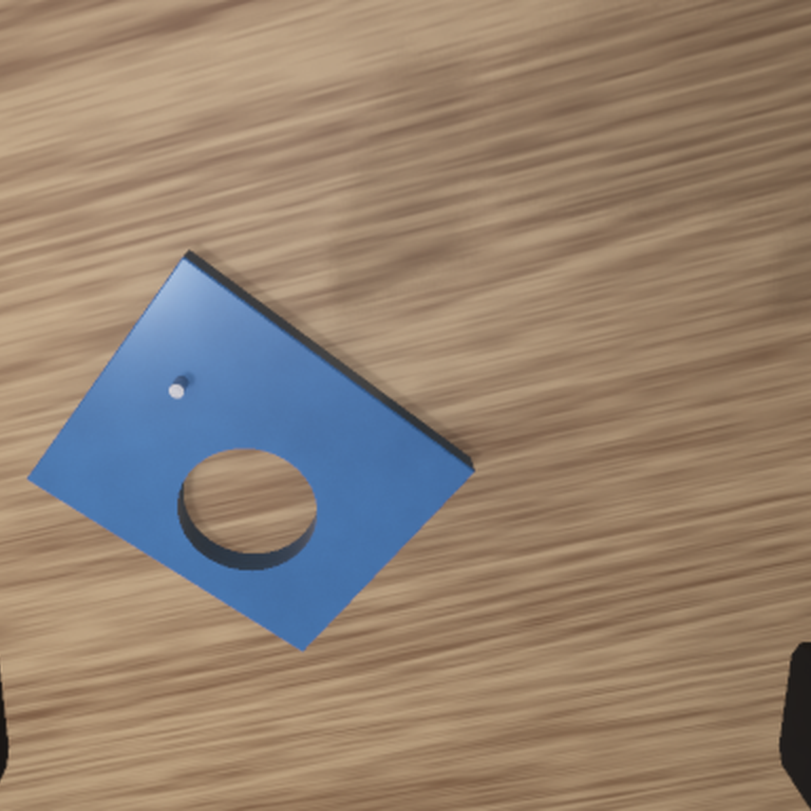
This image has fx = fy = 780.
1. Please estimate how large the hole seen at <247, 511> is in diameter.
4.2cm
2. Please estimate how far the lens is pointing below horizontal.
67°
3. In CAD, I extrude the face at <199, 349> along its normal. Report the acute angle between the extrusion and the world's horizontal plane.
90°
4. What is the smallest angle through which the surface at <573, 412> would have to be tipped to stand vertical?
90°
